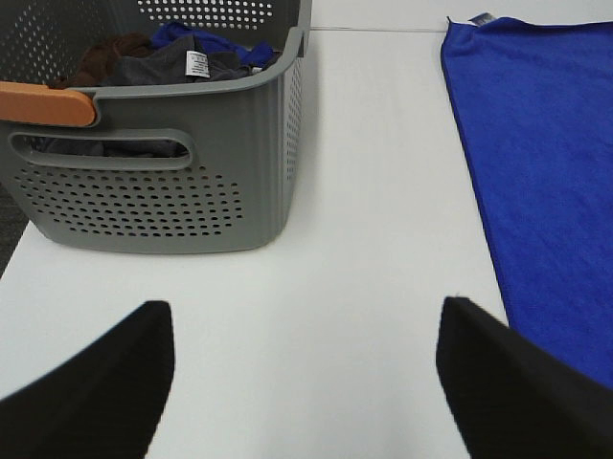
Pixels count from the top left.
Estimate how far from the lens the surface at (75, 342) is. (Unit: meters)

0.383

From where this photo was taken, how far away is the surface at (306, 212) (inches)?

18.5

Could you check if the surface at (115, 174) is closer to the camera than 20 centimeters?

no

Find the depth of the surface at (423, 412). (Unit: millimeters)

349

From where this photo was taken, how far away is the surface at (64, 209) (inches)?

15.1

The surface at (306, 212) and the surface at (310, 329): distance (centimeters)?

12.5

